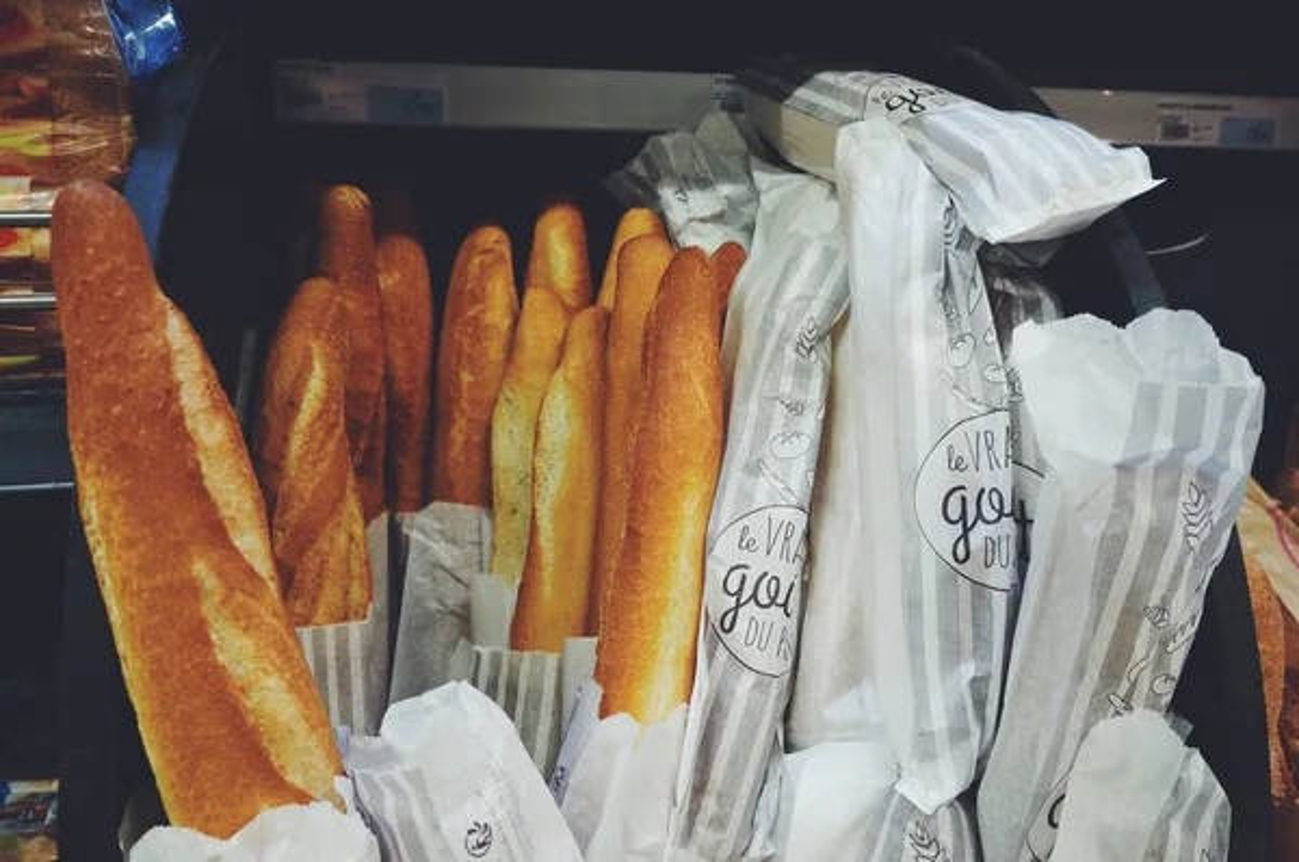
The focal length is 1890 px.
> depth of the white paper bag at (929, 464)
Answer in a sentence.
The white paper bag at (929, 464) lies at roughly 1.107 metres from the camera.
> What's the depth to the crusty baguette at (182, 540)? Answer in a sentence.
From the lens, the crusty baguette at (182, 540) is about 1.043 metres away.
> Please tell me the depth of the striped paper bag at (953, 146) as seen from the camera. Answer in a sentence.
The camera's distance to the striped paper bag at (953, 146) comes out to 1.139 metres.
> How far apart are the spot at (5, 37) and the shelf label at (1213, 124) in real space, point to point? Answer in a sentence.
From the spot at (5, 37) to the shelf label at (1213, 124) it is 0.889 metres.
> Does the shelf label at (1213, 124) sit beyond the 0.7 metres mark from the camera?
Yes
> The spot at (174, 343) — depth? Tell me briefly.
The camera depth at the spot at (174, 343) is 1.059 metres.
> What's the z-distance of the spot at (994, 453) from the camera? Answer in a sentence.
In this image, the depth of the spot at (994, 453) is roughly 1.117 metres.
> Is the spot at (5, 37) nearer than 0.66 metres to the camera or not?
No
